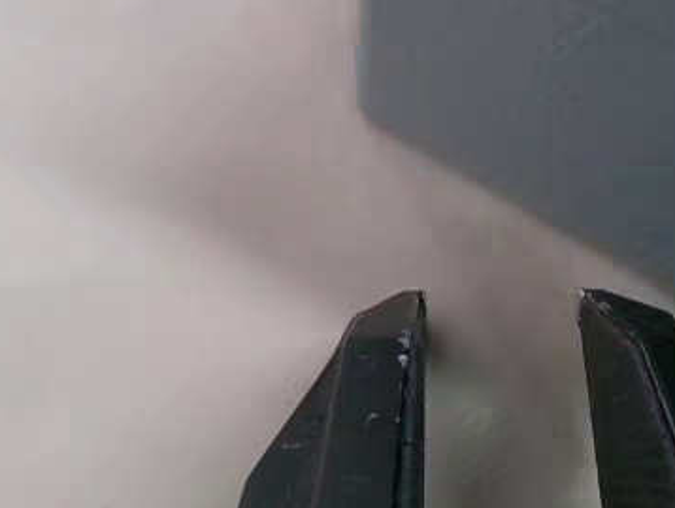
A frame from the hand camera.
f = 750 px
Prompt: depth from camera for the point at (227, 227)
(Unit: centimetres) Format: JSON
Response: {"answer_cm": 10.9}

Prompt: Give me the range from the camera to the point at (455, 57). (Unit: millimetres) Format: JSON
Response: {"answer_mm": 90}

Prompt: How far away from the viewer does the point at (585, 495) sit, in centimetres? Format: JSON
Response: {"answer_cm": 9.2}

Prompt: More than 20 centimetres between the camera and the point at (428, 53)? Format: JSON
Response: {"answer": false}

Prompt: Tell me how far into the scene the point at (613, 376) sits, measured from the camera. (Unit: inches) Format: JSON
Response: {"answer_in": 3.1}

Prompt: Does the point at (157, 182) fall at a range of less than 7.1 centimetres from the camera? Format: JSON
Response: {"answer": false}

